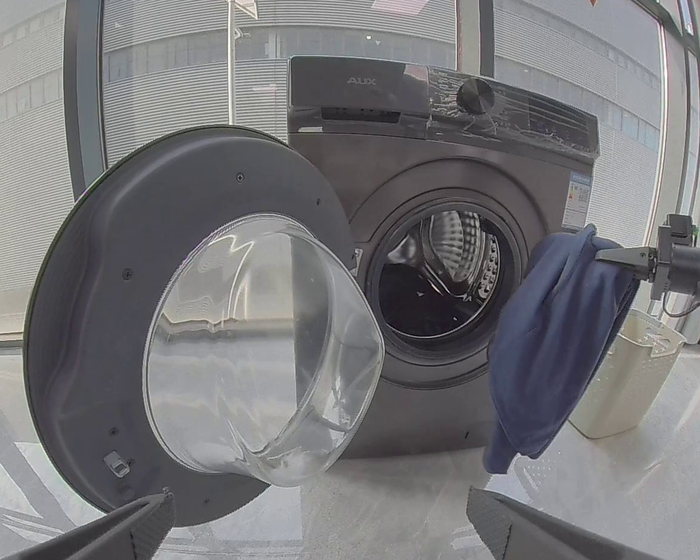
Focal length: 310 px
Is the spot at (555, 282) more remote from the camera than the spot at (240, 106)?
A. Yes
B. No
Answer:
B.
Is the spot at (352, 331) more remote from the camera than the spot at (457, 407)?
A. No
B. Yes
Answer:
A.
Is the spot at (585, 357) more remote from the camera than the spot at (186, 553)?
A. No
B. Yes
Answer:
A.
Please tell me the depth of the spot at (516, 108) as seen from the camera.
A. 48.5 cm
B. 12.6 cm
C. 24.7 cm
Answer:
A.
How far apart, point to point, are the spot at (555, 282) and the spot at (352, 331)?
A. 27.8 cm
B. 18.7 cm
Answer:
A.
Distance between the spot at (585, 357) and the spot at (186, 553) please
A. 21.1 cm
B. 40.2 cm
C. 76.6 cm
D. 146.1 cm
Answer:
C.
I'm wondering how far the spot at (240, 106) is from the spot at (457, 407).
A. 40.8 cm
B. 126.2 cm
C. 221.8 cm
D. 71.8 cm
Answer:
B.
